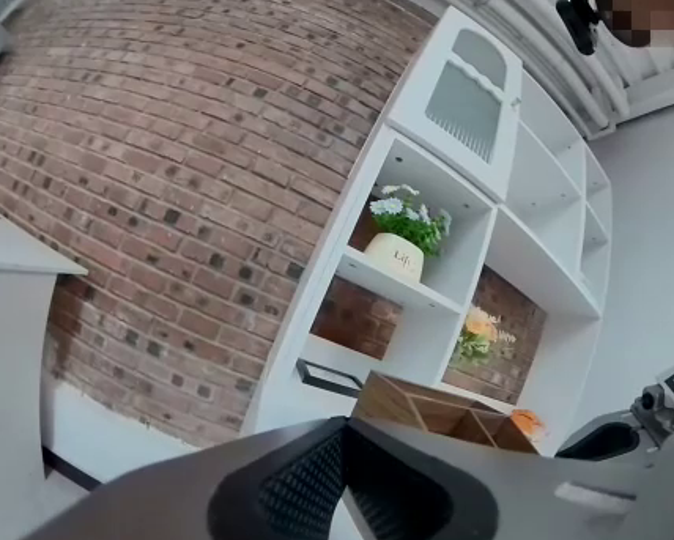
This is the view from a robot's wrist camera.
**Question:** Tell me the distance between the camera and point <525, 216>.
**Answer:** ~78.9 cm.

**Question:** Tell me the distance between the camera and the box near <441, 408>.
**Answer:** ~18.1 cm.

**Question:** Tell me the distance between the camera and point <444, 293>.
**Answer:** ~47.6 cm.

